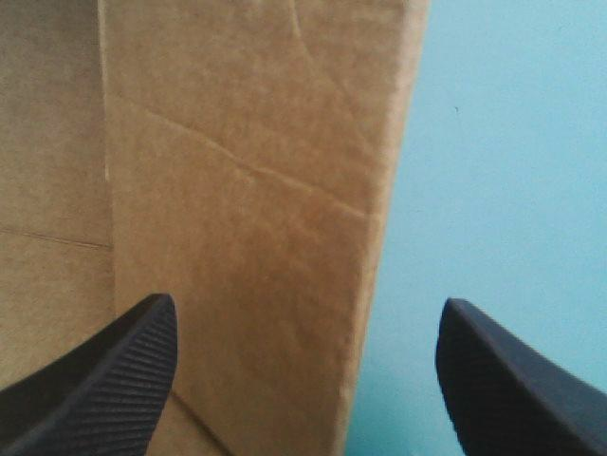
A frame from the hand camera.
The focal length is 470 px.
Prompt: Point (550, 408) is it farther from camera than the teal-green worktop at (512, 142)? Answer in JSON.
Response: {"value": false}

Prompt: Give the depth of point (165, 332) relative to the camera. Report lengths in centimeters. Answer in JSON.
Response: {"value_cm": 11.2}

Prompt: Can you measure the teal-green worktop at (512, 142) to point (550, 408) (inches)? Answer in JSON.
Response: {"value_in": 7.8}

